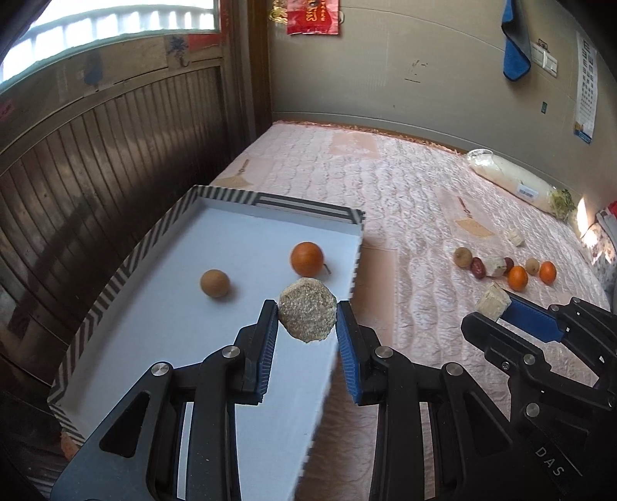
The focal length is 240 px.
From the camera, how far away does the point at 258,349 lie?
0.082m

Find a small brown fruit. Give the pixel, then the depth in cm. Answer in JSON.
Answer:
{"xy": [215, 283], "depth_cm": 19.9}

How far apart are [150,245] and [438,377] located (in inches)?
11.03

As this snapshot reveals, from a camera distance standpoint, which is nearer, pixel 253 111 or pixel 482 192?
pixel 482 192

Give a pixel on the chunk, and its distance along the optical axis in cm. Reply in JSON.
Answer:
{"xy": [493, 301], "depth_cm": 9.9}

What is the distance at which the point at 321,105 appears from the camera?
2.241 feet

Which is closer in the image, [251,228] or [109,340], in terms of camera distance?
[109,340]

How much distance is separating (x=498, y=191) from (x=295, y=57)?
2.275 ft

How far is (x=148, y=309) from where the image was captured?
0.198m

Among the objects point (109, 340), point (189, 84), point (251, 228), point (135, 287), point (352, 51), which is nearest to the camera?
point (109, 340)

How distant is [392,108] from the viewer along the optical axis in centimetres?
63.6

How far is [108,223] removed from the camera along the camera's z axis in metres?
0.270

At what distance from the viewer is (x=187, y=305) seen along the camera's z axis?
206 mm

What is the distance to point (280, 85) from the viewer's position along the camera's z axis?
65.0cm

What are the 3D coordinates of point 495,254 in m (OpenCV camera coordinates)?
(0.271, 0.004, 0.257)

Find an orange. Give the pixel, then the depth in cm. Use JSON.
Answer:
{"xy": [307, 258], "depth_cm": 21.1}

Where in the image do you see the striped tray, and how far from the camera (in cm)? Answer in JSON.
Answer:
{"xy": [127, 266], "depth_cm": 19.9}

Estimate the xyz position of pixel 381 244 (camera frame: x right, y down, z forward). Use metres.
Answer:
(0.089, -0.008, 0.265)

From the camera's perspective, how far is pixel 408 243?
0.267 metres

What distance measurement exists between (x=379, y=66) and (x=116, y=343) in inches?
34.36

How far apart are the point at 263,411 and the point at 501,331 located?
0.534ft
